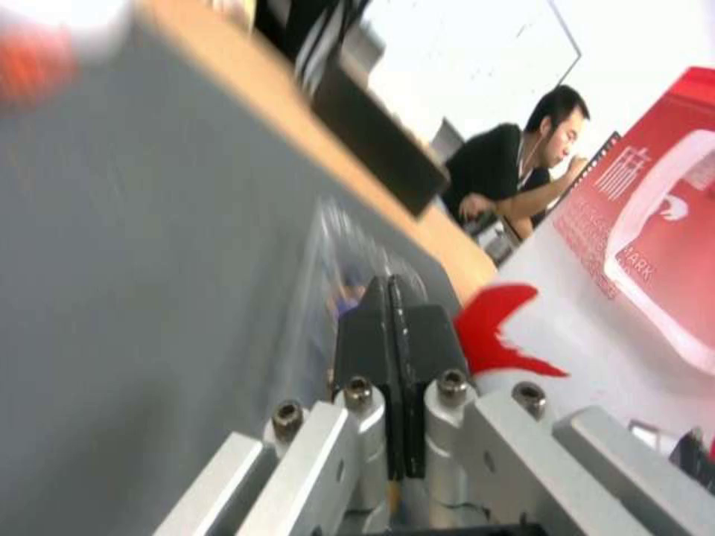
What depth would a depth sensor at the camera report for the point at <480, 101>?

259.4 centimeters

Estimate depth: the point at <332, 453>.

7.9 centimeters

Say whether the point at <135, 426> sits closer to the lens than the point at <681, 313> does.

yes

Is the point at <623, 120> less than 100 centimeters from the camera?

no

Estimate the distance from the camera to the point at <249, 286>.

22.9 centimeters

